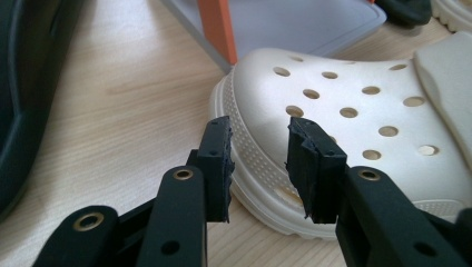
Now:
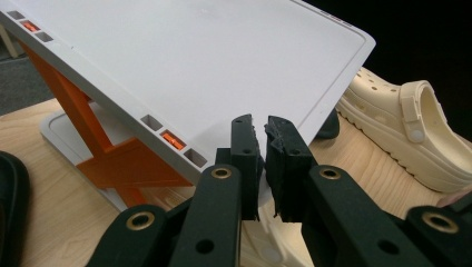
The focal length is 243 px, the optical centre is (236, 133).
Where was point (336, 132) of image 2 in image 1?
[427, 18]
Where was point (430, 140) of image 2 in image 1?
out of view
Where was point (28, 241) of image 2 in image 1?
[88, 12]
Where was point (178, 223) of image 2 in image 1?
on the gripper
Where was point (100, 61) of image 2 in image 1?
out of view
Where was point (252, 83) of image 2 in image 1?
out of view
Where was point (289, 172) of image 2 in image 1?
on the gripper
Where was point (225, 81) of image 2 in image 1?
out of view
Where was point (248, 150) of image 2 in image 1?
on the gripper
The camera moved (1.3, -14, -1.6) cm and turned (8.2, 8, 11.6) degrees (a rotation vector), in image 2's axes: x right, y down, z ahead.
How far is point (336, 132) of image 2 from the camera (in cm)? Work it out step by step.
Same point in image 1: (427, 18)
Lens distortion: small
With the camera's turn undone = (427, 18) rotated by (-8.2, -8, -11.6) degrees = (349, 38)
Parallax in y = 38 - 132 = -94 px
Pixels from centre = 38 - 133 = -95 px
Depth = (focal length * move down - pixels from centre * move ahead) / parallax = (243 * (-14) - (-95) * (-1.6)) / (-94) = (-3402 - 152) / (-94) = -3554 / (-94) = 37.8 cm
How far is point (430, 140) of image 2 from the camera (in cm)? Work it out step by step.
Same point in image 1: out of view, so can't triangulate
Depth: about 35.1 cm
